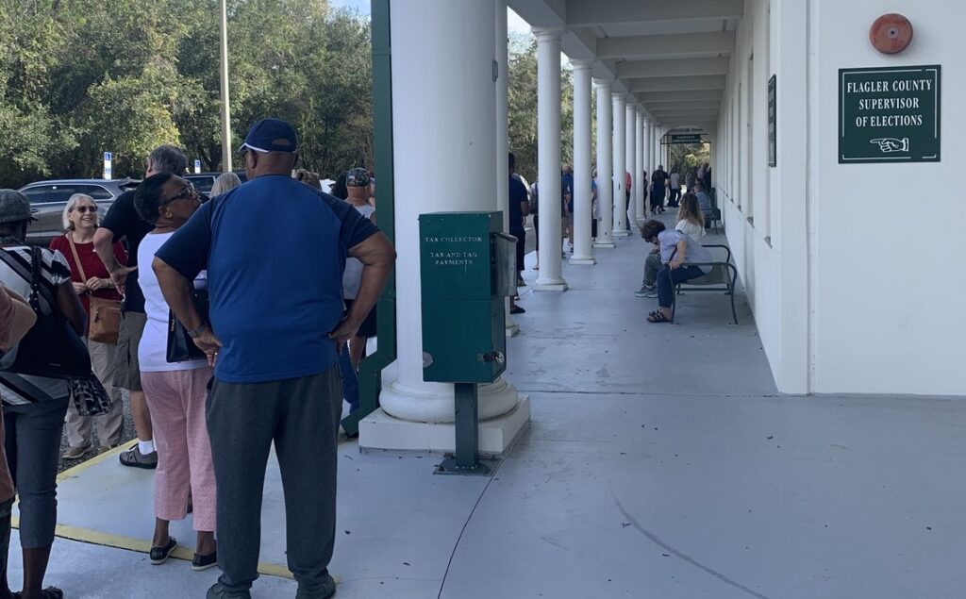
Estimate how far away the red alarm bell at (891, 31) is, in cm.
649.2
